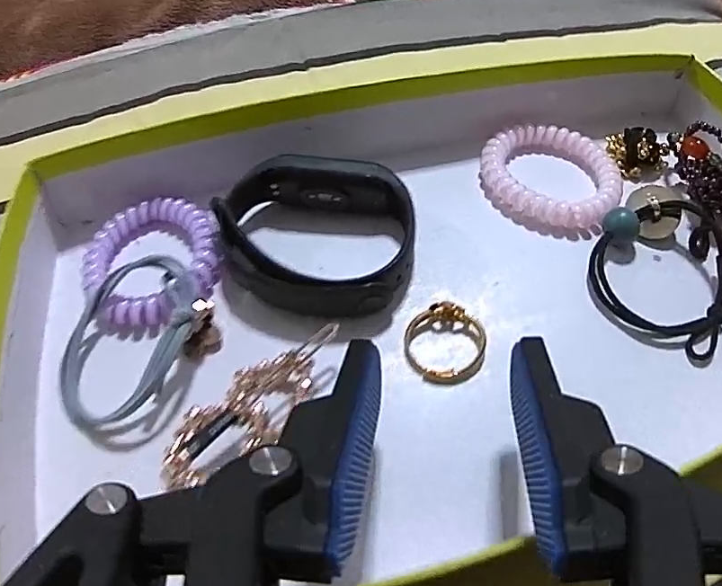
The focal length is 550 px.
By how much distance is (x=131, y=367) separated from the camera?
0.528 ft

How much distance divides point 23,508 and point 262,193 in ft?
0.420

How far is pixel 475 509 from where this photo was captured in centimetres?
13.1

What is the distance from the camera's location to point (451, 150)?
0.203 metres

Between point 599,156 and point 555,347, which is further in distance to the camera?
point 599,156

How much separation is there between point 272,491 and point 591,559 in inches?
1.83

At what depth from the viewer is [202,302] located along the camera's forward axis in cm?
16.2

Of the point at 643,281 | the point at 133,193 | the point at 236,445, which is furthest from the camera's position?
the point at 133,193

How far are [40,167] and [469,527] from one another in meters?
0.182

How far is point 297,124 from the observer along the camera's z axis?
18.8cm

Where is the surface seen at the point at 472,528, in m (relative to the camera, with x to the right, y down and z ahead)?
(0.026, 0.060, 0.127)

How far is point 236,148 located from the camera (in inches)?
7.42

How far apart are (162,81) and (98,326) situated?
13.8 centimetres

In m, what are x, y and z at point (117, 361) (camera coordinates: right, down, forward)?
(-0.077, 0.023, 0.162)

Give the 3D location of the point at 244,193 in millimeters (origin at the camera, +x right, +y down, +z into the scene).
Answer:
(-39, -32, 178)

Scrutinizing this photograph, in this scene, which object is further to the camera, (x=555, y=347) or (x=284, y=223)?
(x=284, y=223)

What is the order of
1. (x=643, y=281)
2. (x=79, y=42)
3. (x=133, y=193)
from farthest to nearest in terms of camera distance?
(x=79, y=42) > (x=133, y=193) > (x=643, y=281)

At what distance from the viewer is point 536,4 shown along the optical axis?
27.6 cm

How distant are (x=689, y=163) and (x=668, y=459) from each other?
0.367 feet

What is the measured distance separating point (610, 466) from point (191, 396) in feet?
0.382

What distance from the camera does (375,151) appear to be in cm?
19.9

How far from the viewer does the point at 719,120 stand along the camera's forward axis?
18.9 cm
